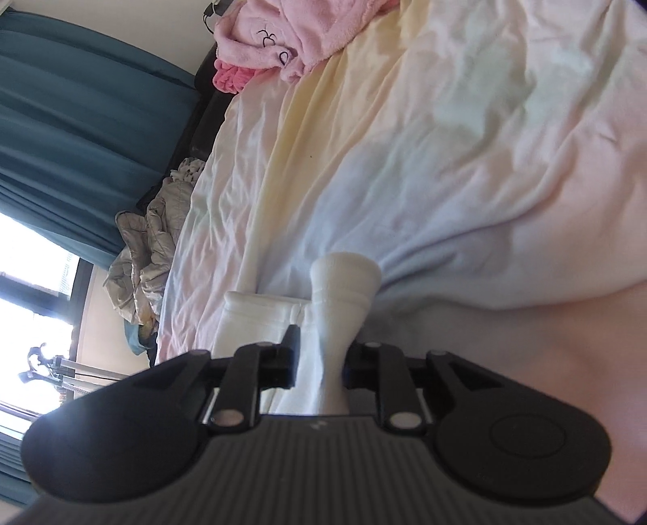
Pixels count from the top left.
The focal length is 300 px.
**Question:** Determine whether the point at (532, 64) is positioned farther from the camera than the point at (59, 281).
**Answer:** No.

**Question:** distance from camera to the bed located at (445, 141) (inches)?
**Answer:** About 7.3 inches.

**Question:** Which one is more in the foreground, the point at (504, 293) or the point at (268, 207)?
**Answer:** The point at (504, 293).

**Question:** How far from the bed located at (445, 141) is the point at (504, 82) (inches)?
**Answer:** About 2.5 inches.

